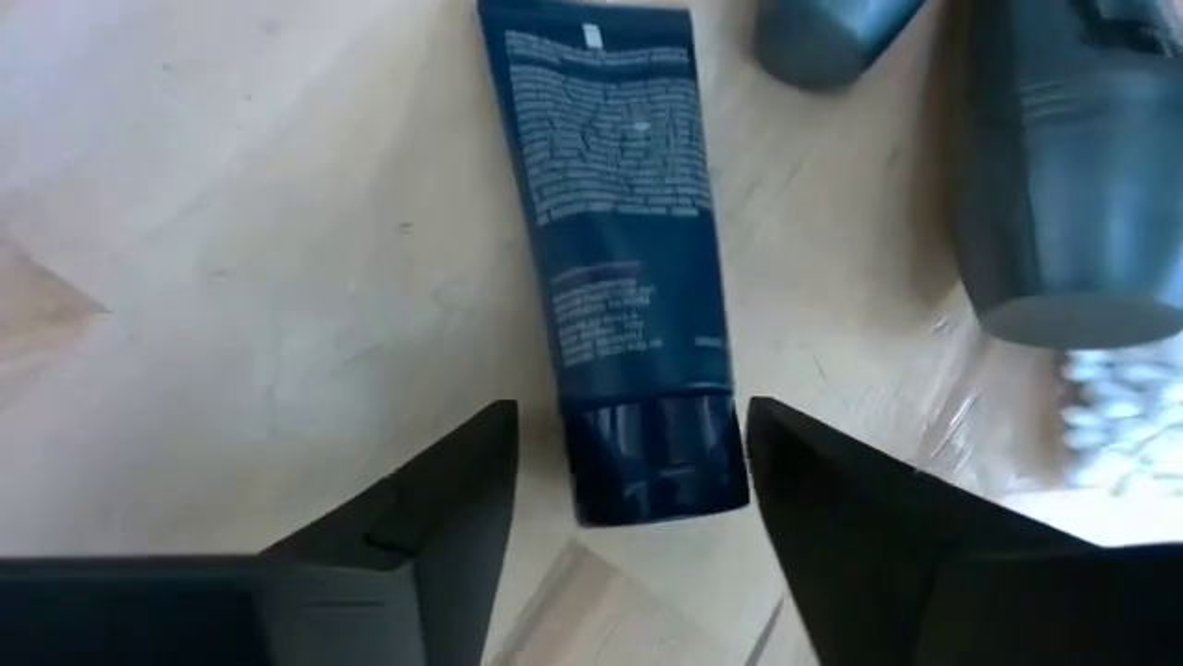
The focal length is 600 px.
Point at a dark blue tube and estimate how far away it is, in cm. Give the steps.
Location: (588, 61)
Endpoints: (536, 265), (715, 241)
Size in the image = sqrt((715 - 536)**2 + (265 - 241)**2) = 181 px
True size ~ 3.1 cm
Distance from the camera = focal length * true size / size in the image = 600 * 3.1 / 181 = 10.3 cm
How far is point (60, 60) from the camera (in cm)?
10.0
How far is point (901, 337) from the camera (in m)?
0.13
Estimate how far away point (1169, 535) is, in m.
0.14
